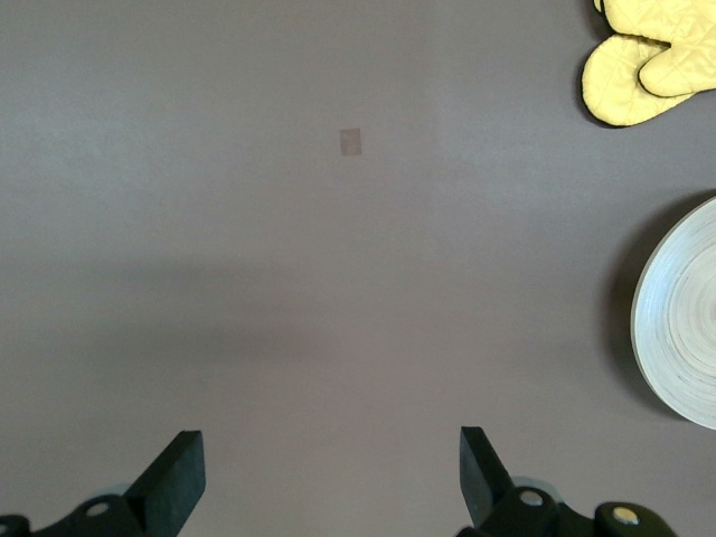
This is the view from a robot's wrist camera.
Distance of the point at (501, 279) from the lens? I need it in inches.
Somewhere near 20.7 inches.
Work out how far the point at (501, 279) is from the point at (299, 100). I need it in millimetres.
Straight line: 318 millimetres.
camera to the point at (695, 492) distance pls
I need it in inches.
Maybe 22.5 inches.
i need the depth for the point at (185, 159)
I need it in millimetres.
Roughly 501 millimetres from the viewpoint.
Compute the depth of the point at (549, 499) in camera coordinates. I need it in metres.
Approximately 0.105 metres.
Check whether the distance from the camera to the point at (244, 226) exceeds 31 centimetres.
Yes.
